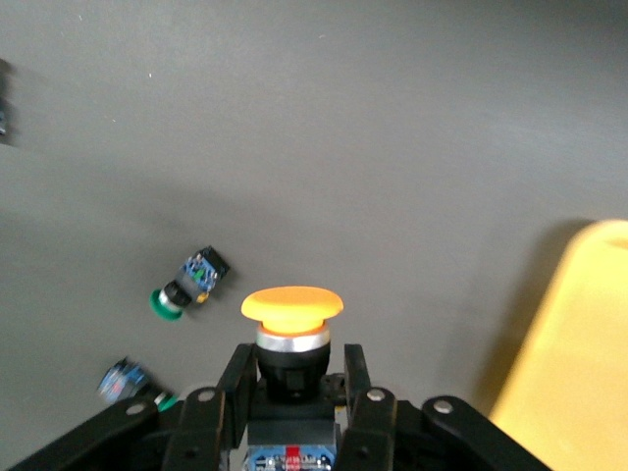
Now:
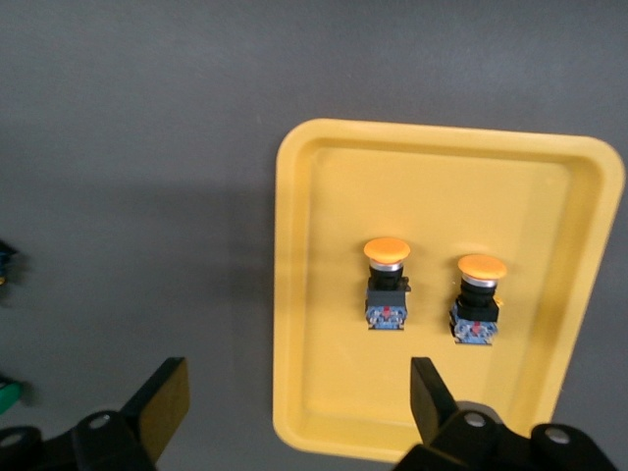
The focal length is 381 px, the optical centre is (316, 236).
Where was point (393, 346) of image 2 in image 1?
[593, 439]
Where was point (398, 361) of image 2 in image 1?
[593, 454]
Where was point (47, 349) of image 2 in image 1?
[220, 369]
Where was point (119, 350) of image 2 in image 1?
hidden
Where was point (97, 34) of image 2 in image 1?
[407, 89]
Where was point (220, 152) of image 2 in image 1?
[488, 223]
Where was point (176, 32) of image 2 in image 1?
[487, 106]
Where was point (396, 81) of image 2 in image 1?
out of view
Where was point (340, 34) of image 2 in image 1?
out of view
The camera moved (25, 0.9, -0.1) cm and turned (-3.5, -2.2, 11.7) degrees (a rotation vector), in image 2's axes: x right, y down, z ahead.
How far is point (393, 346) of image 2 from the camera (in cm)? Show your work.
Same point in image 1: (593, 439)
Lens distortion: small
Corrected for the turn = (593, 439) rotated by (3.5, 2.2, -11.7) degrees = (642, 355)
Parallax in x = 642 - 393 = 249 px
Pixels from centre = 642 - 316 = 326 px
Depth = (focal length × move right - pixels from centre × move ahead) / parallax = (381 × 25 - 326 × (-0.1)) / 249 = (9525 - (-32.6)) / 249 = 9557.6 / 249 = 38.4 cm
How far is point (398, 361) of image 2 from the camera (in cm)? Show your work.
Same point in image 1: (593, 454)
Lens distortion: small
Corrected for the turn = (593, 454) rotated by (3.5, 2.2, -11.7) degrees = (644, 369)
Parallax in x = 644 - 398 = 246 px
Pixels from centre = 644 - 316 = 328 px
Depth = (focal length × move right - pixels from centre × move ahead) / parallax = (381 × 25 - 328 × (-0.1)) / 246 = (9525 - (-32.8)) / 246 = 9557.8 / 246 = 38.9 cm
